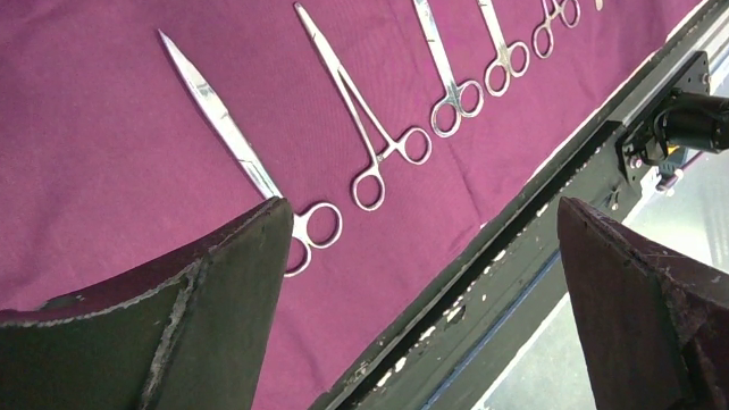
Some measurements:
Query: Report the distance the instrument @ (x=208, y=101) lies ahead of the fingertips along the gripper's heading. Report lengths in metres. Answer in JSON.
Result: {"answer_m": 0.096}
Query: Do I correct left or right to get aligned with the instrument @ (x=208, y=101)? Answer in JSON.
Result: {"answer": "left"}
